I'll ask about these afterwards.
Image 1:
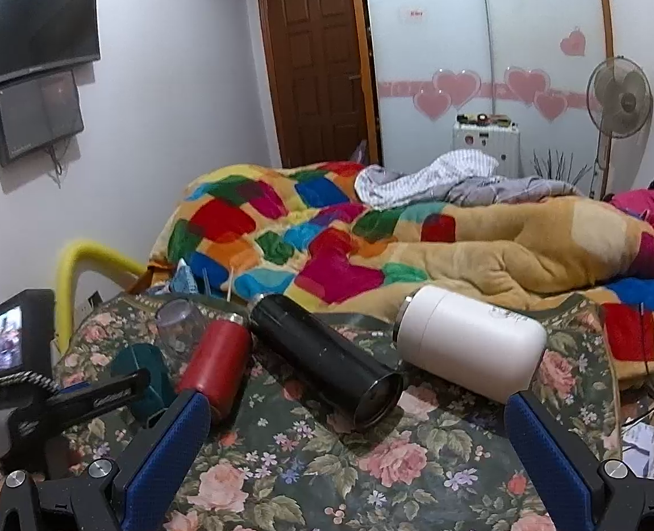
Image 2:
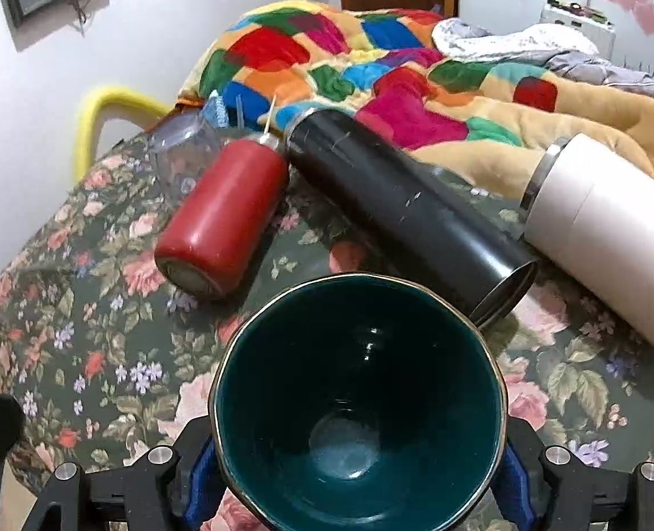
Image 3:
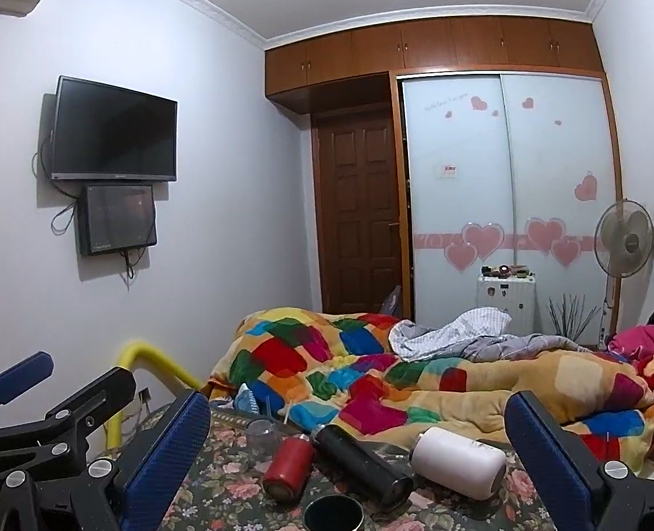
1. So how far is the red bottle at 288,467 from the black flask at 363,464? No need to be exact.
~119 millimetres
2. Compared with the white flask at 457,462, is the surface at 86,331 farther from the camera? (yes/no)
yes
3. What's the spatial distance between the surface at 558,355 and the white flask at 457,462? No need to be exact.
~522 millimetres
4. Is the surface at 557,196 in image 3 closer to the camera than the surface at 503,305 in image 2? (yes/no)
no
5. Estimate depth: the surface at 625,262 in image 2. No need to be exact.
~141 millimetres
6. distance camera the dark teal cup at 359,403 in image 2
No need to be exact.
~131 millimetres
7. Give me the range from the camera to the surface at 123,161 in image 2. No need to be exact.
~588 millimetres
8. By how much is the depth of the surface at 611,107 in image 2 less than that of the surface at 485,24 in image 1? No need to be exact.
1163 millimetres
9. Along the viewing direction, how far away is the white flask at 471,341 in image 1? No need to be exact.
~288 millimetres
